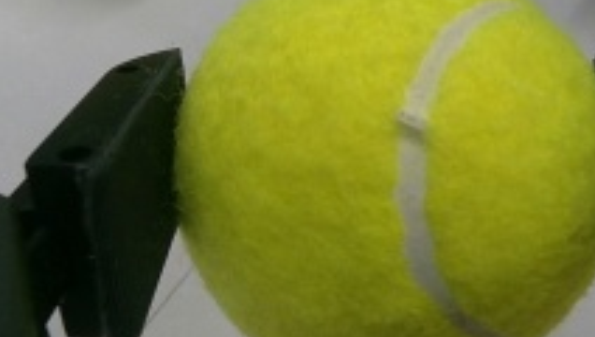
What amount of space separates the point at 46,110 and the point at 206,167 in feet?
0.441

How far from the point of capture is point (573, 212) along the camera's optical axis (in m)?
0.080

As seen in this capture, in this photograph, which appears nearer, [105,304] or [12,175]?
[105,304]

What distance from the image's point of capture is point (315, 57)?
79mm

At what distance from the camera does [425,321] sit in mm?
81

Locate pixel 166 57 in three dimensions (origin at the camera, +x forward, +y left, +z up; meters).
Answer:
(0.105, 0.022, 0.019)

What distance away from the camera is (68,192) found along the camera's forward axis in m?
0.076

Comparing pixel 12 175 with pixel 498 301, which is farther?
pixel 12 175

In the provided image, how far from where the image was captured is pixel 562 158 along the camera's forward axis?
7.8 centimetres

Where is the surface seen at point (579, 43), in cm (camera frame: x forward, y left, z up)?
(24.9, -12.1, 5.3)

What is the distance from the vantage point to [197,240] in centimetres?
9.5

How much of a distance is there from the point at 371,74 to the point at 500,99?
1.7 cm

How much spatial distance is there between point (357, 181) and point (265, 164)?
1.3 centimetres

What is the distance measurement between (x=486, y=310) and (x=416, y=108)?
0.029 metres

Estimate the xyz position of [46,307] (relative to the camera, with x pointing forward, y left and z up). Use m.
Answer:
(0.079, 0.031, -0.017)

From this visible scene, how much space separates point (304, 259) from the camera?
82 millimetres

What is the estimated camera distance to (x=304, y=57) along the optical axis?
8.0 centimetres

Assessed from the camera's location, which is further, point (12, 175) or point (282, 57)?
point (12, 175)

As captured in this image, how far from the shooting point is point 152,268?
94 mm

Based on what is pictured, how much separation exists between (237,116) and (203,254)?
0.92 inches
